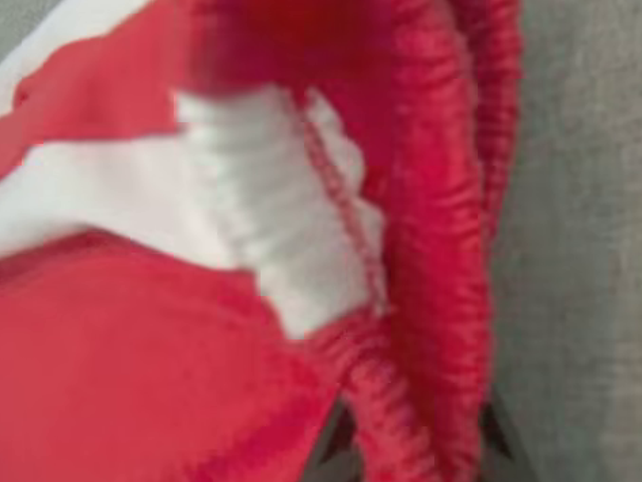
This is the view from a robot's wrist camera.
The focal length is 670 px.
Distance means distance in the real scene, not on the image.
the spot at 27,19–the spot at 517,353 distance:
0.179 m
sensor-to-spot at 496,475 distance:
0.070 m
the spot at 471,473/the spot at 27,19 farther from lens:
the spot at 27,19
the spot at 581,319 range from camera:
0.081 m
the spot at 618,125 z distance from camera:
0.082 m
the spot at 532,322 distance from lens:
0.085 m
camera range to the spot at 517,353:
0.086 m
